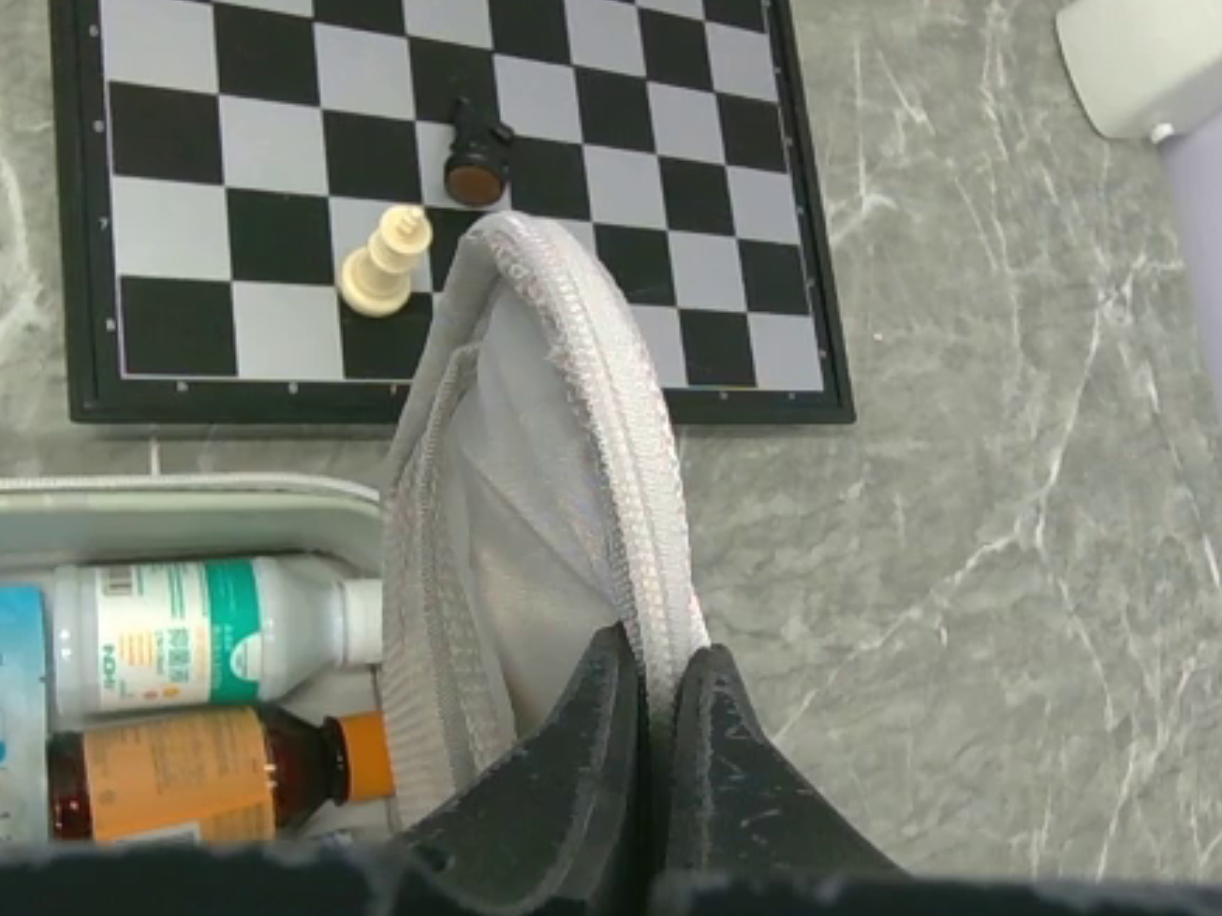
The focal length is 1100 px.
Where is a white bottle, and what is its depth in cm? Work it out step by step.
Pixel: (228, 630)
Edge pixels: (211, 561), (221, 704)
Span in the image = sqrt((221 - 211)^2 + (704 - 561)^2) = 143 px
Actual span ≈ 4.4 cm
Distance = focal length * actual span / span in the image = 1100 * 4.4 / 143 = 33.8 cm
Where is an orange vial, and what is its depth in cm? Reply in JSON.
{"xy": [223, 776], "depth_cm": 32.5}
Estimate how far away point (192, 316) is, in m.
0.373
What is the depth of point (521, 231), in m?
0.145
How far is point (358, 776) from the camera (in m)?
0.353
